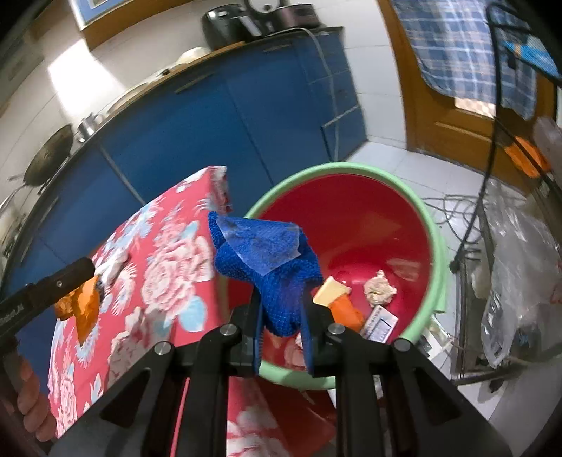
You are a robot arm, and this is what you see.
Query: Guess how far the blue cloth at (270, 260) is from the lens. Use millimetres. No need to be exact. Answer in JSON.
Result: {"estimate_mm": 112}
Query: Camera-to-spot at pixel (331, 327) range? Use millimetres. No need to be exact. Answer in JSON.
Result: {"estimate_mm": 77}
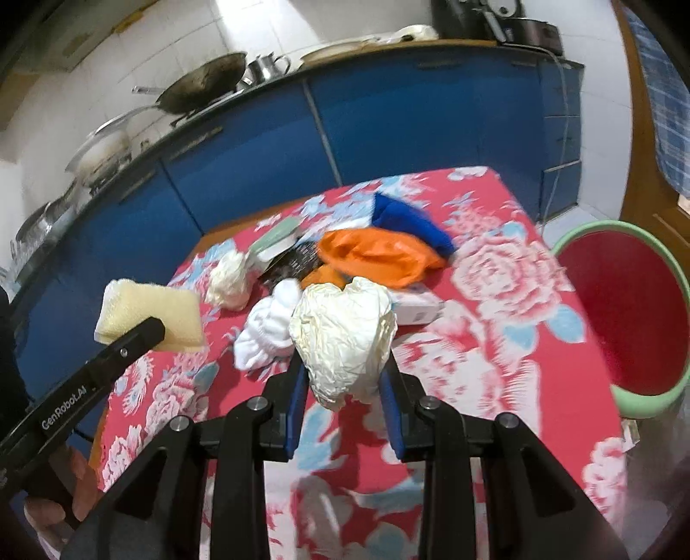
Query: Guess how far the crumpled cream paper ball at (342, 332) is from the lens. Use millimetres. No need to be exact. Answer in JSON.
Result: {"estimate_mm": 91}
Query: Camera-to-spot at pixel (407, 383) range? Use millimetres. No need to be exact. Answer in JSON.
Result: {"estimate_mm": 90}
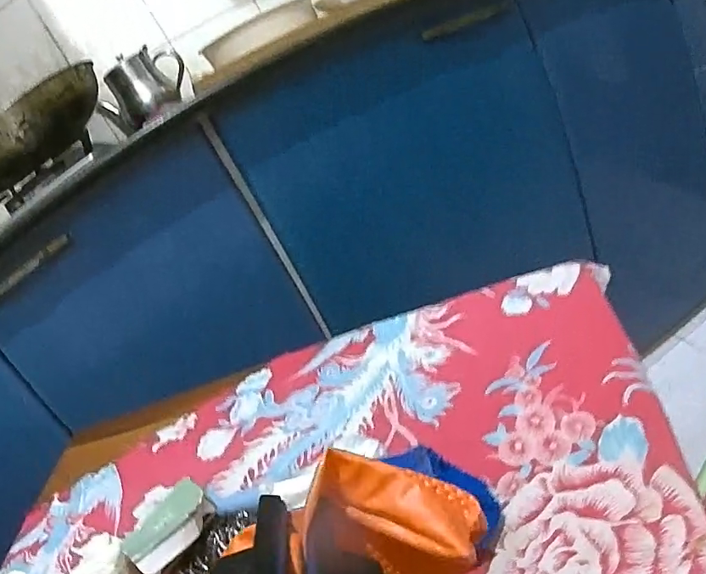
Query: Guess how far the spot at pixel (663, 288) is from the lens. Use millimetres. No need to be exact. Answer in JSON.
Result: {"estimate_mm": 914}
Query: Camera-to-orange bag at (400, 520) range? Use millimetres. No need to be exact. Answer in JSON.
Result: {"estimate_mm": 110}
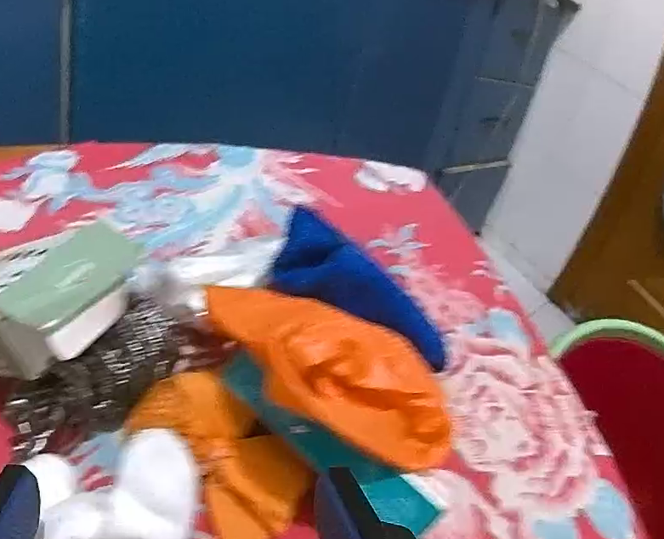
Query: Guess how far the spot at pixel (434, 439) is from the lens. Use millimetres. No need to be exact. Answer in JSON.
Result: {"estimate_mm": 171}
Query: Camera-to-spot at pixel (189, 104) range? Use millimetres. No need to be exact. Answer in JSON.
Result: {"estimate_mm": 635}
